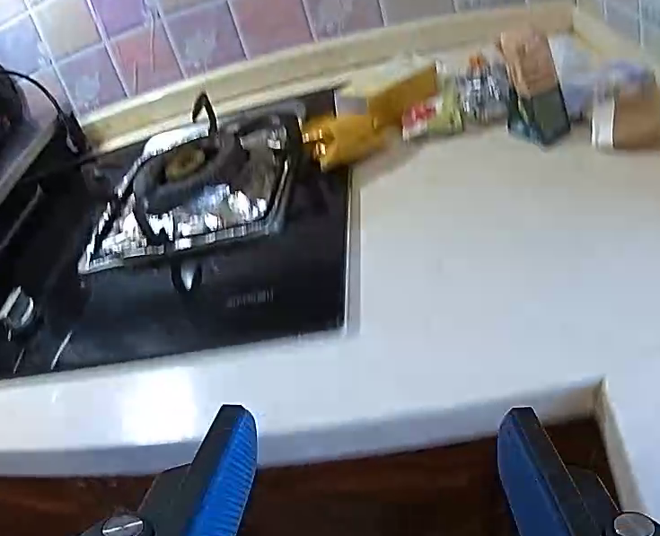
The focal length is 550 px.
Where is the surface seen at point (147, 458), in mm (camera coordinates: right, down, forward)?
(-140, 142, 383)

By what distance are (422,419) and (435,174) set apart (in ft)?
0.830

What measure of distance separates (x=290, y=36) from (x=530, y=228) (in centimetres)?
51.8

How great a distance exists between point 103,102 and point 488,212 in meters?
0.684

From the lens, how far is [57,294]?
532mm

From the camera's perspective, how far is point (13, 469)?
423 millimetres

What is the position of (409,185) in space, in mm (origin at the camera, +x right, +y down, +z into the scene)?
(73, -77, 505)

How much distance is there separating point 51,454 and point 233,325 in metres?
0.194

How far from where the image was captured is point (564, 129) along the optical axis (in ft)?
1.641

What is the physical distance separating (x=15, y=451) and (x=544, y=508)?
465 millimetres

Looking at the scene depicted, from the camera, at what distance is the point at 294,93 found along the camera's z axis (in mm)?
745

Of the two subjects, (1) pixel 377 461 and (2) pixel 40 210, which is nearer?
(1) pixel 377 461

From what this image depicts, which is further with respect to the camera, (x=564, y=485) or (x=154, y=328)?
(x=154, y=328)

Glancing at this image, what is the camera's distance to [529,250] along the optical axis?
0.401 m

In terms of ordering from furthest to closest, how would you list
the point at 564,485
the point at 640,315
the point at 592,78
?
1. the point at 592,78
2. the point at 640,315
3. the point at 564,485

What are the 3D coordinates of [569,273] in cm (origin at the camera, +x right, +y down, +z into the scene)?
(17.3, 0.3, 37.2)

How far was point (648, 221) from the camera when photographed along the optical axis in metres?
0.385

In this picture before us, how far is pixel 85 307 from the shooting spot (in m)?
0.499

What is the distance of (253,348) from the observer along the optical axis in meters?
0.406

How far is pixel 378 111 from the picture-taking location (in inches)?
22.22

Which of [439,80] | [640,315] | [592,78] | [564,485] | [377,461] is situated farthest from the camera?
[439,80]

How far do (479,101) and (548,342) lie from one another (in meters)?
0.307
